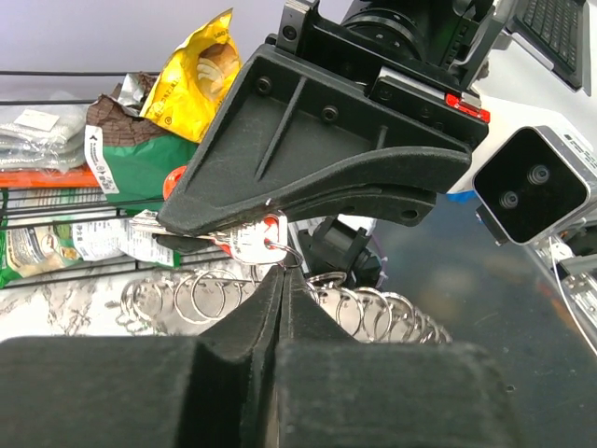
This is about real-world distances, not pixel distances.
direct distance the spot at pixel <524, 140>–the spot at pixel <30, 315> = 0.64 meters.
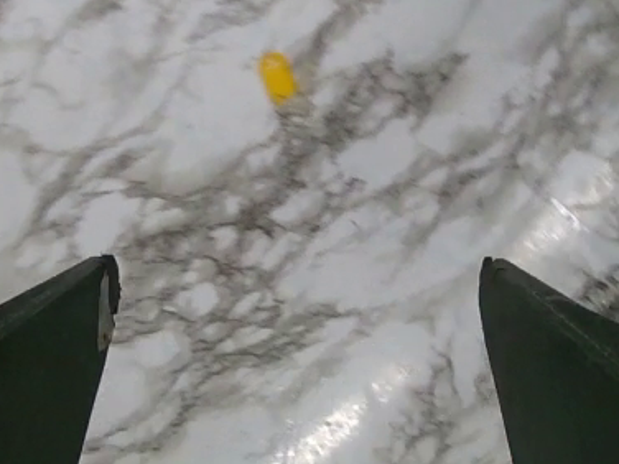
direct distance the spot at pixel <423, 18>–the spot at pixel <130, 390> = 0.34 meters.
